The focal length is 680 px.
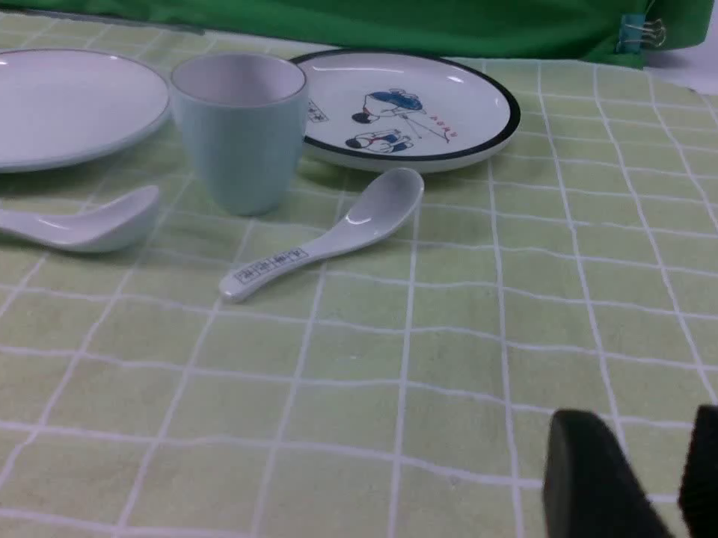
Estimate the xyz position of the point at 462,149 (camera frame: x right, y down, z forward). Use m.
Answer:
(0.074, -0.086, 0.483)

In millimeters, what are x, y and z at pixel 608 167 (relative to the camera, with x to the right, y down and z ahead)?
(185, -75, 495)

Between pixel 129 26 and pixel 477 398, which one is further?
pixel 129 26

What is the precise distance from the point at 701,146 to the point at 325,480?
42.9 cm

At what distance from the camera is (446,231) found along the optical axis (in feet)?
1.367

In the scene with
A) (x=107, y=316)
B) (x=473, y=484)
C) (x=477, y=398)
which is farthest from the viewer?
(x=107, y=316)

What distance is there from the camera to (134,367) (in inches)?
12.41

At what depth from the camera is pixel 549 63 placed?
65.9 cm

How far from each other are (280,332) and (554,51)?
456 mm

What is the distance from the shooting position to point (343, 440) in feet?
0.936

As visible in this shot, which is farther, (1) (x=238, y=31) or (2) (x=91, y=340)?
(1) (x=238, y=31)

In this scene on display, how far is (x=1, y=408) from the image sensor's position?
0.294m

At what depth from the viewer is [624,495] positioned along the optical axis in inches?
3.40

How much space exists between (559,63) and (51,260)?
0.501 meters

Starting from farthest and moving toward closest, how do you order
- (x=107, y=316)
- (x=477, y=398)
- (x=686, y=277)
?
(x=686, y=277)
(x=107, y=316)
(x=477, y=398)

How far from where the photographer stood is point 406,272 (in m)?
0.382

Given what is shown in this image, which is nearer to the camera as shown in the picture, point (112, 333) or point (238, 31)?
point (112, 333)

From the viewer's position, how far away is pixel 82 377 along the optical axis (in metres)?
0.308

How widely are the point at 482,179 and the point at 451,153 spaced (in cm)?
3.3

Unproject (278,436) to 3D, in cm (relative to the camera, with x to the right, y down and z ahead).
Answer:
(-3.4, 7.0, 28.6)

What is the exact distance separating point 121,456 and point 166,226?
0.541 ft

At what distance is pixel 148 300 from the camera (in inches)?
13.86

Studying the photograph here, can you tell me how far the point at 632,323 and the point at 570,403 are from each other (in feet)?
0.245
